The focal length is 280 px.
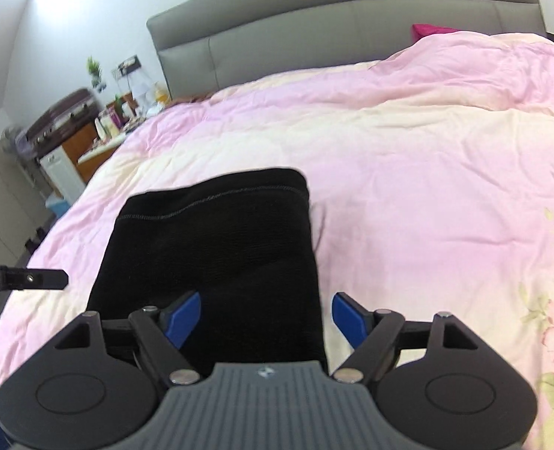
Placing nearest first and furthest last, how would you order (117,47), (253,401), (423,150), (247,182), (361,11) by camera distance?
(253,401) → (247,182) → (423,150) → (361,11) → (117,47)

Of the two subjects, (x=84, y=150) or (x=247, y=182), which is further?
(x=84, y=150)

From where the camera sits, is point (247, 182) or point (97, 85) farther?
point (97, 85)

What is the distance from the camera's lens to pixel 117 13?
44.59 inches

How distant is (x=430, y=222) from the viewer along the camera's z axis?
0.311m

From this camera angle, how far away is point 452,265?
0.260 m

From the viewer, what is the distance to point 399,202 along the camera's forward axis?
1.153ft

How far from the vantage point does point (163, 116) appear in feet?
2.989

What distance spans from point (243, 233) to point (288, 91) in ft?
1.923

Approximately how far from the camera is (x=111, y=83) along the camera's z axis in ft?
4.986

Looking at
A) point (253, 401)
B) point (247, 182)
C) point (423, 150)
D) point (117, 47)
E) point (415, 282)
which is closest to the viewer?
point (253, 401)

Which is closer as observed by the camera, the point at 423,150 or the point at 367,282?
the point at 367,282

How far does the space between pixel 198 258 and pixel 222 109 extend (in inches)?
26.70

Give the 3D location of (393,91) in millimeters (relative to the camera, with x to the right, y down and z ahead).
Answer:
(270, -309, 552)

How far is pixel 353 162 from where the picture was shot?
0.443 meters

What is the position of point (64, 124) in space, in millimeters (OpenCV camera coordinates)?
(-1430, -693, 1399)

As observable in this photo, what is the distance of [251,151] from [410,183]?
32.7cm

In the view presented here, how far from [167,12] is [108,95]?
846 millimetres

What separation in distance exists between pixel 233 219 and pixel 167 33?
1.388 m

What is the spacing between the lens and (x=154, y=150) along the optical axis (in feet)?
2.547

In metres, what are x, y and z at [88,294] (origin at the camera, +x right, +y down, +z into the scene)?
(-0.322, 0.117, 0.389)

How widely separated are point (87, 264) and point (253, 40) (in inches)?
42.63

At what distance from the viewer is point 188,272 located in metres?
0.258
